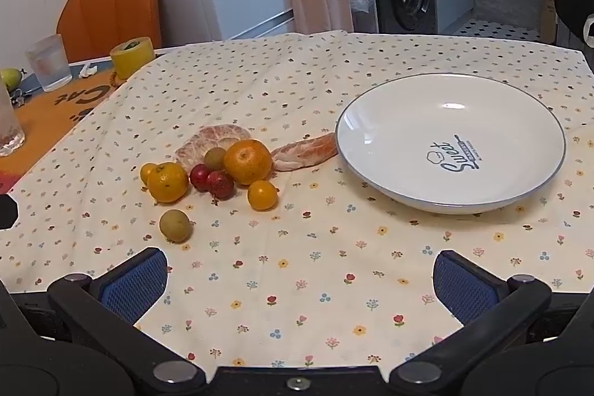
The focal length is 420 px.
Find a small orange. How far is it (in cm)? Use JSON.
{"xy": [247, 158], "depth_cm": 37.1}
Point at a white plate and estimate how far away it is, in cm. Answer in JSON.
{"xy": [442, 143], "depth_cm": 38.3}
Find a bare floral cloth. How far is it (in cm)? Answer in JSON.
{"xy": [325, 278], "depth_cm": 28.3}
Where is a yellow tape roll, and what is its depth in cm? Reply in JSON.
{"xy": [136, 52], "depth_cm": 67.7}
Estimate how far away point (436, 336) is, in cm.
23.0
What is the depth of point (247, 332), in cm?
25.7
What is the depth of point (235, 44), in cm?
72.0
